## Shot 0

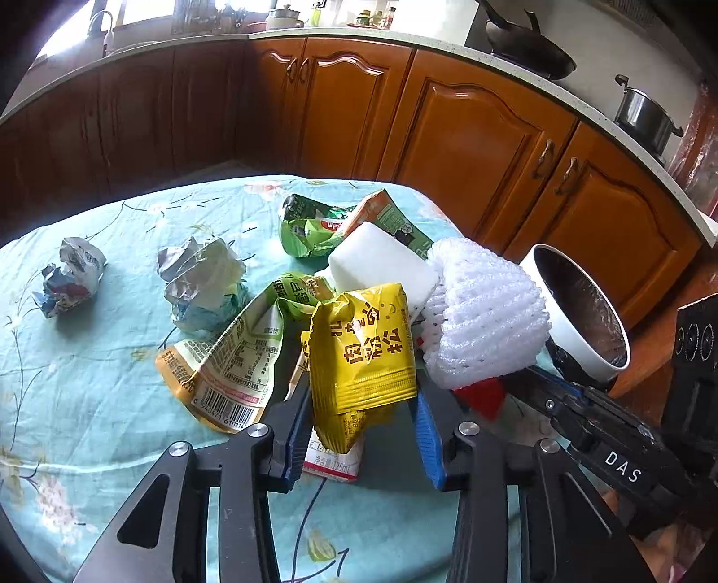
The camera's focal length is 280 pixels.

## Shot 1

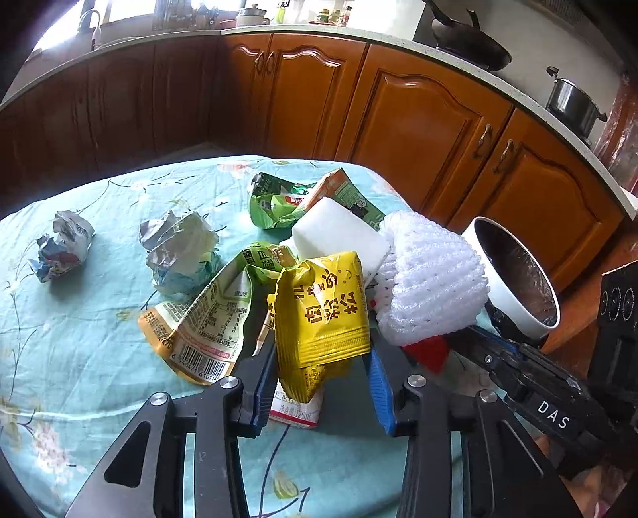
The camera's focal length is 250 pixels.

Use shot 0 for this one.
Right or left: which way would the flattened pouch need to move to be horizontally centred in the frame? right
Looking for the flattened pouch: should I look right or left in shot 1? left
